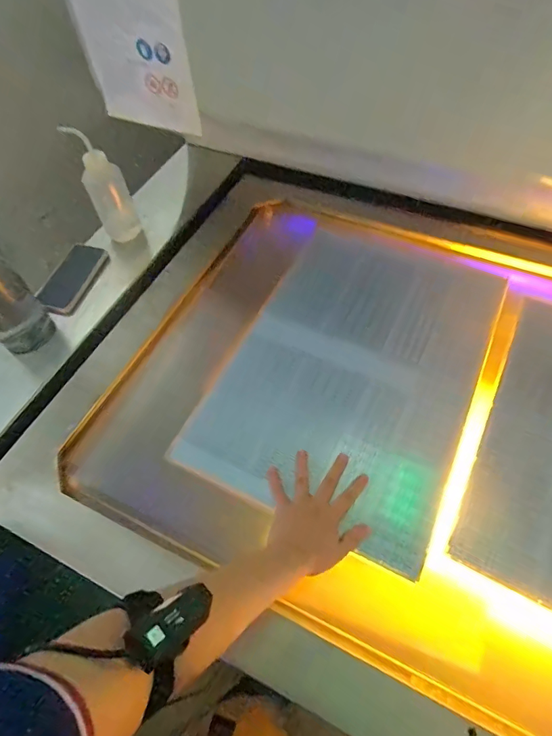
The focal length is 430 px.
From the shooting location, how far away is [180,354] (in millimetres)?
861

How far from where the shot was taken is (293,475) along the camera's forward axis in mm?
643

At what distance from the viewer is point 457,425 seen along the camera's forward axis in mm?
687

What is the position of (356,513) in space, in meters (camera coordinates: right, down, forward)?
(0.117, 0.210, 0.621)

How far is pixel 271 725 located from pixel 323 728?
6.0 cm

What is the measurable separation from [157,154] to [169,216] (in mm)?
148

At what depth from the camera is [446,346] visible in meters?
0.80

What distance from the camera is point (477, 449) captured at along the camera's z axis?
2.166 ft

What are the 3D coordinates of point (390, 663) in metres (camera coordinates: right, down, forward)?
(0.141, 0.364, 0.528)

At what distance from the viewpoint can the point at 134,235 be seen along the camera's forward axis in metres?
0.90

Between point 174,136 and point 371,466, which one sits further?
point 174,136

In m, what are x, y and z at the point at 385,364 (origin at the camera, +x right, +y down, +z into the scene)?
(0.202, -0.006, 0.793)

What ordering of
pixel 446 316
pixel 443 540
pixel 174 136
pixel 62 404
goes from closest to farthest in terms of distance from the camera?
pixel 443 540 → pixel 62 404 → pixel 446 316 → pixel 174 136

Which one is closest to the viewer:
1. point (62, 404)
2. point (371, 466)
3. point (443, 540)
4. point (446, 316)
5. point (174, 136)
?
point (443, 540)

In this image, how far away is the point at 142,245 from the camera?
914 mm

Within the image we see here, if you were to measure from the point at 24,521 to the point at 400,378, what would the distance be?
0.63m

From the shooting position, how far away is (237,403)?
0.72 metres

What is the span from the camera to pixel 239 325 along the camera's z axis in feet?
3.08

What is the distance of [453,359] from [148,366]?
560mm

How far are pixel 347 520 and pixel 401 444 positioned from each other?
15.7 centimetres

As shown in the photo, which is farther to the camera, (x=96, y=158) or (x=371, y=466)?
(x=96, y=158)

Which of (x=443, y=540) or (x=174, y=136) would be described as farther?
(x=174, y=136)

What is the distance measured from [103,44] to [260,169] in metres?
0.38
